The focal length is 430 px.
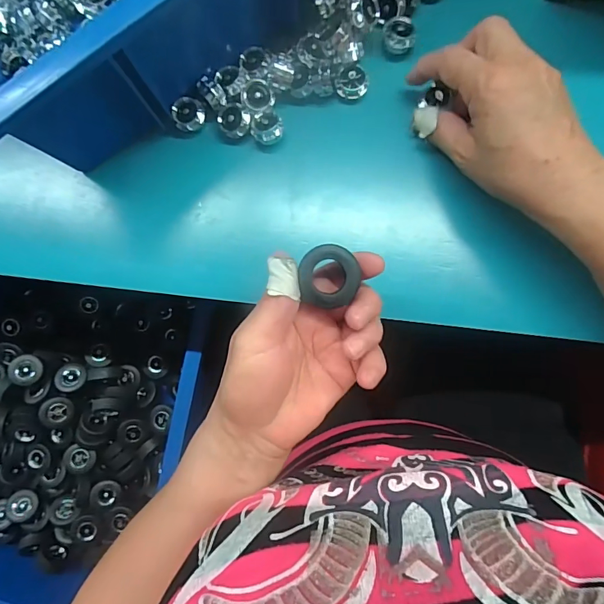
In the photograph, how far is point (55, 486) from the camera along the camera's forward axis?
532 mm

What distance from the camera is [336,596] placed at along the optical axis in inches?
7.17

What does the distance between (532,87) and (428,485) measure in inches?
9.33

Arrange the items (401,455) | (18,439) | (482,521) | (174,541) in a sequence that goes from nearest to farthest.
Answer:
(482,521) < (174,541) < (401,455) < (18,439)

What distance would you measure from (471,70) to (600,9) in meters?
0.181

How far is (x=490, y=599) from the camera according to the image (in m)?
0.170

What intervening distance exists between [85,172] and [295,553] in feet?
1.013

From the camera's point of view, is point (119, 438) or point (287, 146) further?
point (119, 438)

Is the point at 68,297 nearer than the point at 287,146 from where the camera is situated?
No

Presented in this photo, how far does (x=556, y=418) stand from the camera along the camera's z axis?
43.7cm

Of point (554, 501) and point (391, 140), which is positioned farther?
point (391, 140)

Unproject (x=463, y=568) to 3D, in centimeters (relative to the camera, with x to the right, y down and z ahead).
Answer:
(7.0, 11.6, 18.7)

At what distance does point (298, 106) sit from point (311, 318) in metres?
0.176

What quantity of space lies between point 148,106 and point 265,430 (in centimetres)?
23.4

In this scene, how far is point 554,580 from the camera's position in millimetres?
173

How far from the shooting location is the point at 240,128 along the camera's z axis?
0.322 meters

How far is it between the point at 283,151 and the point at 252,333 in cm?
16.3

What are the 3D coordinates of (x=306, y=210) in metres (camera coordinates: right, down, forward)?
(0.004, -0.070, 0.327)

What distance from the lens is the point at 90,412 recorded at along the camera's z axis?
51.3 cm

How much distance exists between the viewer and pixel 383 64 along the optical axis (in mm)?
335

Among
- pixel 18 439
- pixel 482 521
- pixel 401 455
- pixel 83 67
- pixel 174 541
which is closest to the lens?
pixel 482 521

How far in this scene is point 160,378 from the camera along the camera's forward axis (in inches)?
21.06

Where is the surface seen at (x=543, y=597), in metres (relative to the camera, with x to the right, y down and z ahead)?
(0.095, 0.116, 0.167)
